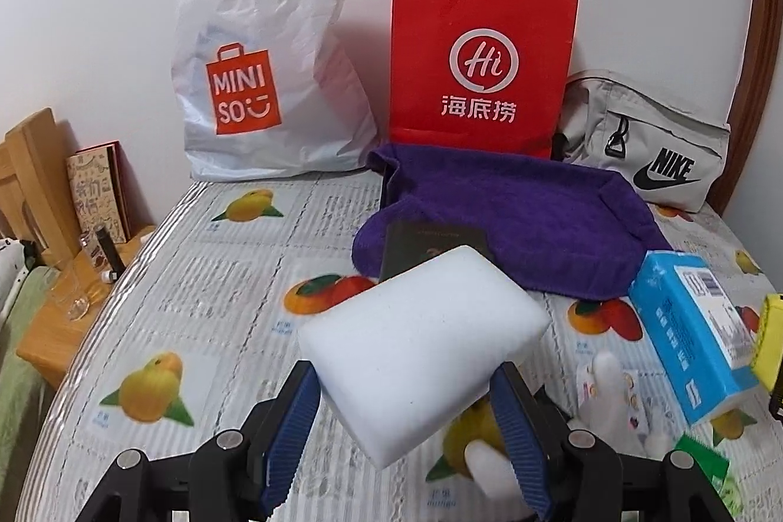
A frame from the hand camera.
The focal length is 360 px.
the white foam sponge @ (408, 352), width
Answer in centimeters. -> roughly 5 centimeters
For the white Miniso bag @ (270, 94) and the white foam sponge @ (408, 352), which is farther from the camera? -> Looks like the white Miniso bag.
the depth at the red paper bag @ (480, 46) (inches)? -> It's about 14 inches away.
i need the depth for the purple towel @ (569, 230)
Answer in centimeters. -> 39 centimeters or so.
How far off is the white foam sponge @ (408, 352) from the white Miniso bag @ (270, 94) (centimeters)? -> roughly 34 centimeters
